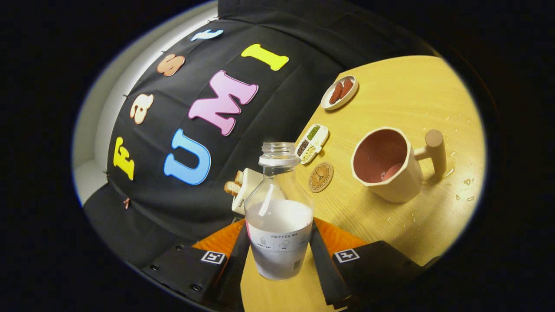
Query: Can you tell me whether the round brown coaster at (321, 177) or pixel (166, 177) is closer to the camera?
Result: Going with the round brown coaster at (321, 177).
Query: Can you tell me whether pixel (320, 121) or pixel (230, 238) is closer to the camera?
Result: Going with pixel (230, 238).
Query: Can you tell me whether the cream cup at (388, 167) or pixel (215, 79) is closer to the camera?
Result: Going with the cream cup at (388, 167).
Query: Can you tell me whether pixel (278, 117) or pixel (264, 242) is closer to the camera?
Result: Going with pixel (264, 242).
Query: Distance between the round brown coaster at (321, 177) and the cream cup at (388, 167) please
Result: Straight line: 19.8 cm.
